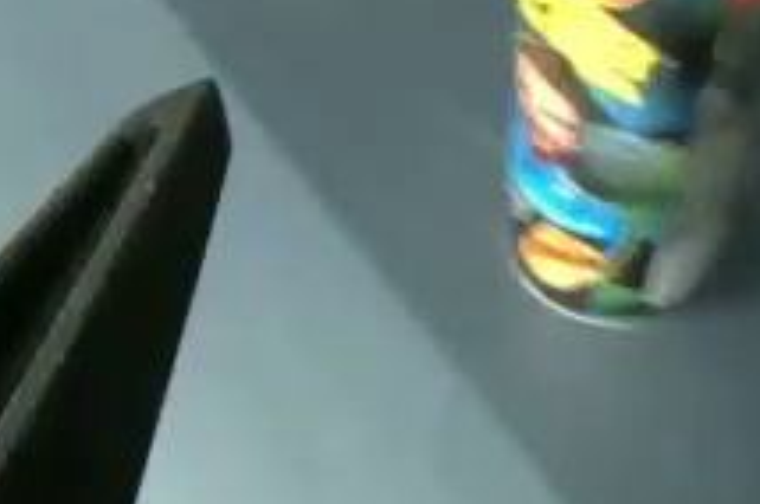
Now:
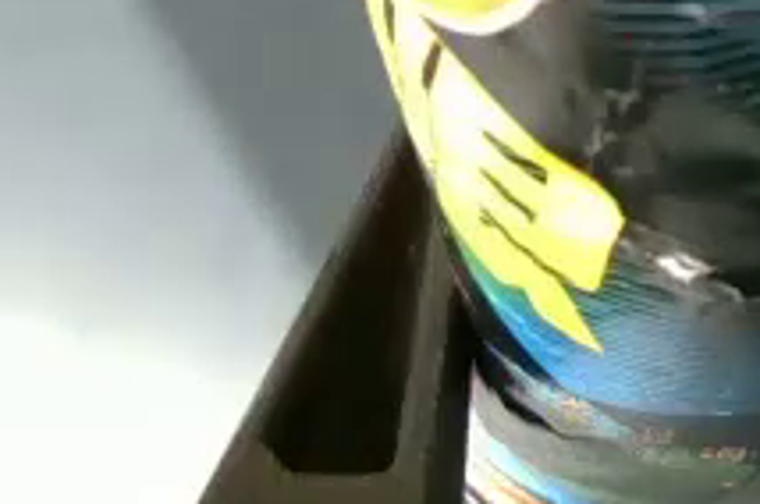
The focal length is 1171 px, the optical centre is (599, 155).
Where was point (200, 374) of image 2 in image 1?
[295, 311]
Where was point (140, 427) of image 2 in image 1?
[260, 342]
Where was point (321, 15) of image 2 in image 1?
[351, 104]
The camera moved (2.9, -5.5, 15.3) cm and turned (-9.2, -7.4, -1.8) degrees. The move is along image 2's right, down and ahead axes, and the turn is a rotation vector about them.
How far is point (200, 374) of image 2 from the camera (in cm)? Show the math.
In image 1: (295, 311)
Lens distortion: small
Corrected for the turn = (295, 311) rotated by (9.2, 7.4, 1.8) degrees = (452, 113)
Disparity in y = 113 - 374 = -261 px
Pixels from centre = 113 - 155 = -42 px
Depth = (focal length * move down - pixels from centre * move ahead) / disparity = (1171 * (-5.5) - (-42) * 15.3) / (-261) = (-6440.5 - (-642.6)) / (-261) = -5797.9 / (-261) = 22.2 cm
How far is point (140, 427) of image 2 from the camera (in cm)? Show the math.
In image 1: (260, 342)
Lens distortion: small
Corrected for the turn = (260, 342) rotated by (9.2, 7.4, 1.8) degrees = (420, 142)
Disparity in y = 142 - 427 = -285 px
Pixels from centre = 142 - 155 = -13 px
Depth = (focal length * move down - pixels from centre * move ahead) / disparity = (1171 * (-5.5) - (-13) * 15.3) / (-285) = (-6440.5 - (-198.9)) / (-285) = -6241.6 / (-285) = 21.9 cm
